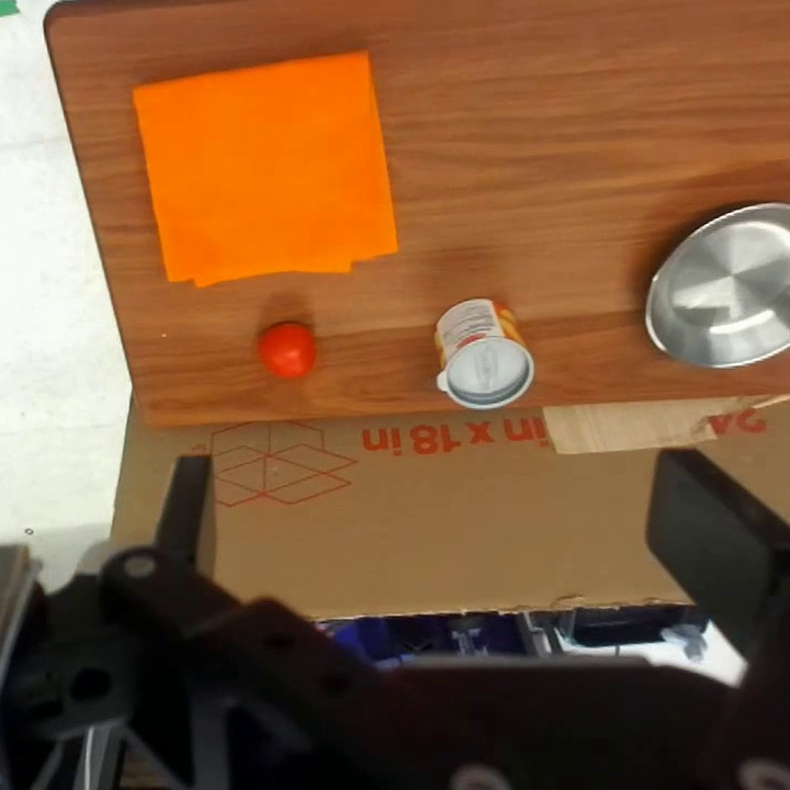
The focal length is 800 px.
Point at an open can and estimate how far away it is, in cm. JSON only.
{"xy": [485, 357], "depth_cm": 56.3}
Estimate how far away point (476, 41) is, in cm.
49.8
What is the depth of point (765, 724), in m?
0.076
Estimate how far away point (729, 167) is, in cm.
53.3
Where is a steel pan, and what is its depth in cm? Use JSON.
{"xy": [752, 286], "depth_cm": 57.0}
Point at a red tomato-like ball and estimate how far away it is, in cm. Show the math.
Pixel: (289, 350)
Opposite edges: (257, 350), (316, 350)
Size in pixels = 316 - 257 = 59 px
Real size: about 4.6 cm
Depth = focal length * real size / size in pixels = 800 * 4.6 / 59 = 62.4 cm
